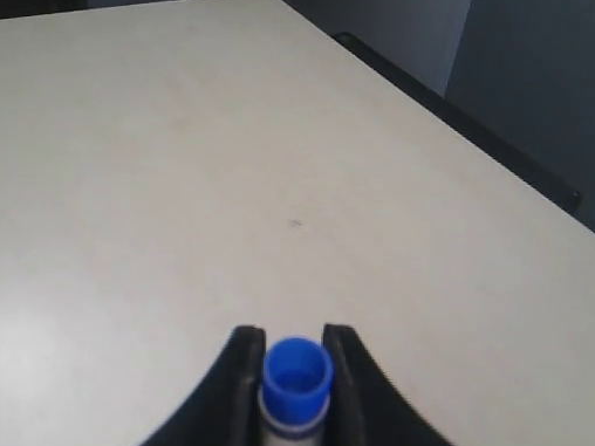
> Where along the depth axis is the point at <65, 39>, counting from the camera?
57.6cm
> Camera-to-point at <4, 177> range?
41.0cm
> How far does the blue-capped tube near <296, 382> lie from the point of view of this shot?
11.1cm
> Tell me how far into the scene the point at <443, 205> sits, measured from the camera.
42.6cm
> What's the spatial distance between the blue-capped tube near <296, 382> and the point at <36, 336>?
24.8cm
